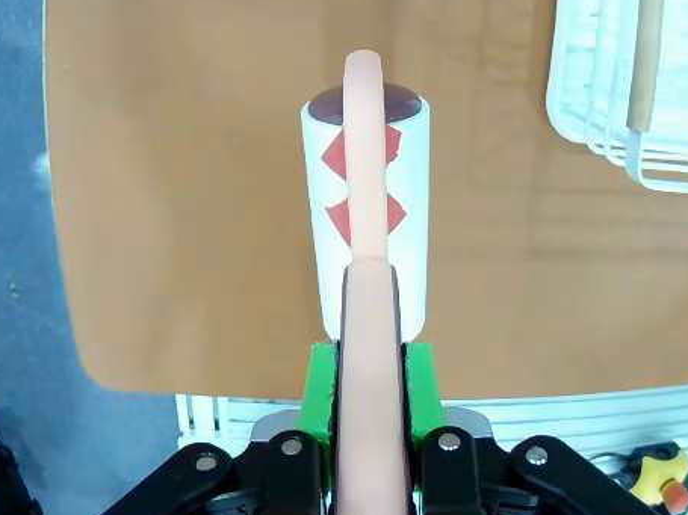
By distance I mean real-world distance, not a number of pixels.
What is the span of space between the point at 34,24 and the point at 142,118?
101.7 cm

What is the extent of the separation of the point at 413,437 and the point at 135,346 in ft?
1.276

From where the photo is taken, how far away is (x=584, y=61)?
0.365 metres

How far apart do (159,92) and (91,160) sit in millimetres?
76

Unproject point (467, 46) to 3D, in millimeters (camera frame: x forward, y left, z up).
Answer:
(364, -88, 151)

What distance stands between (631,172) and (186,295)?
370mm

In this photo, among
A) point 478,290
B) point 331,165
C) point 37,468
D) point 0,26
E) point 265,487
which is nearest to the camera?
point 265,487

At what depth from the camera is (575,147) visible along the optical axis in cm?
39.8

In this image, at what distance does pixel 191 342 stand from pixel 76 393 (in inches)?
51.41

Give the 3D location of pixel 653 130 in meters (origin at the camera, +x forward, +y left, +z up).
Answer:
(0.388, -0.252, 0.101)

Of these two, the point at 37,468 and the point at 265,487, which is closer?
the point at 265,487

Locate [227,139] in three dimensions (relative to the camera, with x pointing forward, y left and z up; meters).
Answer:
(0.384, 0.085, 0.084)

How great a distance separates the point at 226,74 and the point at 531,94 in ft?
0.735

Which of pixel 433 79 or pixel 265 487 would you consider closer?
pixel 265 487

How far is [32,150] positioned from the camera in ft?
3.936

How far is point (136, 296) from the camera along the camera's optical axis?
431mm

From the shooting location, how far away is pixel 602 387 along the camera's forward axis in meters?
0.500

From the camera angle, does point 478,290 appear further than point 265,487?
Yes

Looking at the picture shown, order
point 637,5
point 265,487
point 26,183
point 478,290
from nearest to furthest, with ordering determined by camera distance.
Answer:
point 265,487 → point 637,5 → point 478,290 → point 26,183

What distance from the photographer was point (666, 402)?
25.43 inches

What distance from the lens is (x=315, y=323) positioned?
0.450 metres

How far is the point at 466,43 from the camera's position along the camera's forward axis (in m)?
0.364

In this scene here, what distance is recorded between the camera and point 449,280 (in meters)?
0.441
